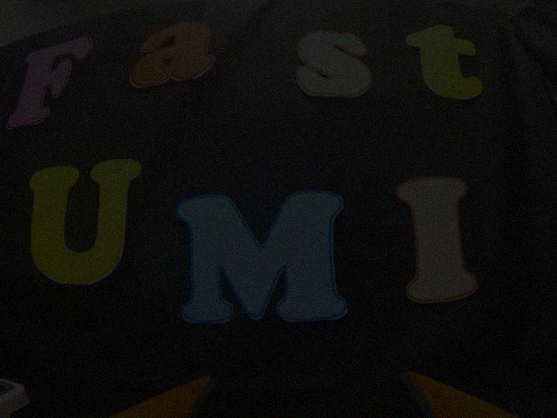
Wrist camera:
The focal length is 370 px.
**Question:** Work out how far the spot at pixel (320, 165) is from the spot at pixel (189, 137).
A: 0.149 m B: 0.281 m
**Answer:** B

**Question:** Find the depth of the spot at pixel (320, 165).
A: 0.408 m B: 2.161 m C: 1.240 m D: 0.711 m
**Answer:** D

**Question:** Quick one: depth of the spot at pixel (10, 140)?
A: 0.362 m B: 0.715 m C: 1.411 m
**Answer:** B

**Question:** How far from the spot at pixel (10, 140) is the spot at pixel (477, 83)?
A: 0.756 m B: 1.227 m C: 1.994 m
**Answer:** B

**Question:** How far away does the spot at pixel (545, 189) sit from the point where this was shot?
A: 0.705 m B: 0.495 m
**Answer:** A

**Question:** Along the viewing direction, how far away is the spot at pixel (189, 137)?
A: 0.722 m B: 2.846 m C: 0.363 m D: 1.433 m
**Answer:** A

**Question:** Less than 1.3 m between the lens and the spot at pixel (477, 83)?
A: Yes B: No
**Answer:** A

